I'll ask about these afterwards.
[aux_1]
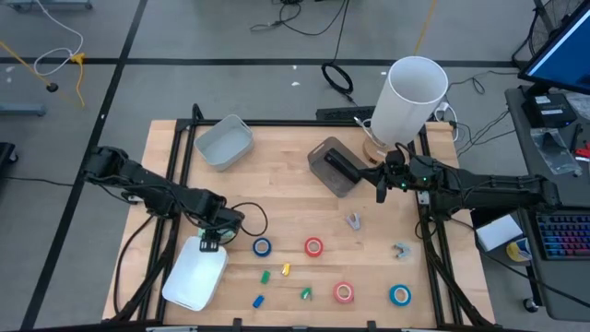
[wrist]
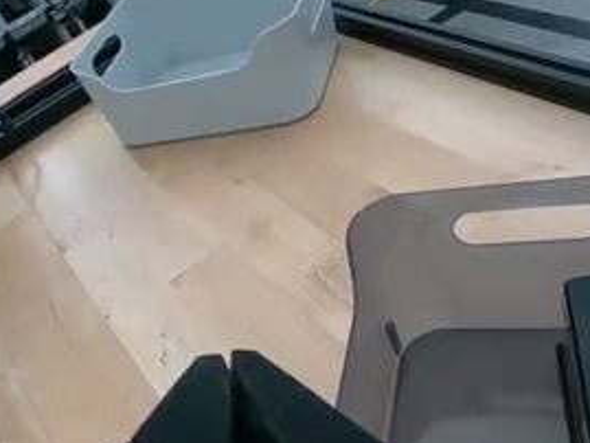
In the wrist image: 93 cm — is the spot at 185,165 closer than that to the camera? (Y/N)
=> Y
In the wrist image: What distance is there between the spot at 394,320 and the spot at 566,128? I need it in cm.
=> 18.4 cm
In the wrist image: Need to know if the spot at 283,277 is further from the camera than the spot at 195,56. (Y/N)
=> N
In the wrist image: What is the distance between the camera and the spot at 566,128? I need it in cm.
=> 45.5 cm
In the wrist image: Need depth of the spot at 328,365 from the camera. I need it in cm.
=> 36.9 cm
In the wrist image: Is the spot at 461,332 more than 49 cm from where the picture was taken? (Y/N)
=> N
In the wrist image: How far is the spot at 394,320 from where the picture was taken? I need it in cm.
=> 34.7 cm
